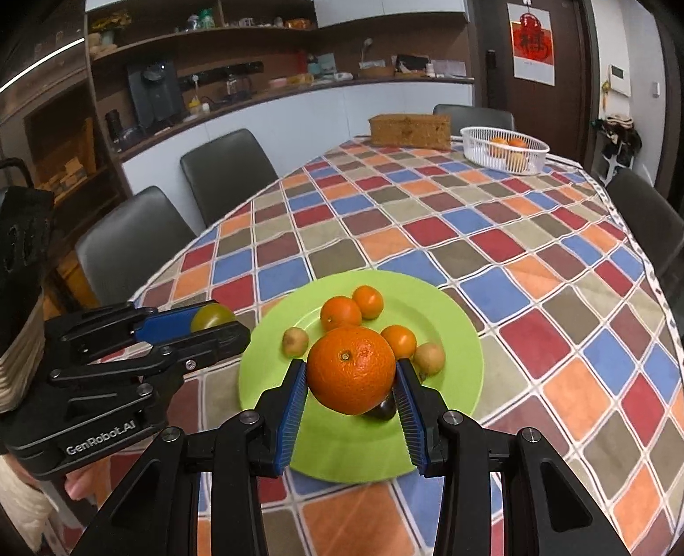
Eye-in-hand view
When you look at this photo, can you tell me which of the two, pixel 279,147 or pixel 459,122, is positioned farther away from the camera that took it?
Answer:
pixel 279,147
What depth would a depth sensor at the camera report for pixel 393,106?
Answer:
159.3cm
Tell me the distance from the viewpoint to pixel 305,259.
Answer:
38.7cm
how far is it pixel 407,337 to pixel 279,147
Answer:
134.8cm
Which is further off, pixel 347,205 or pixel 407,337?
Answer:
pixel 347,205
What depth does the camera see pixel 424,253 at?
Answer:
35.6cm
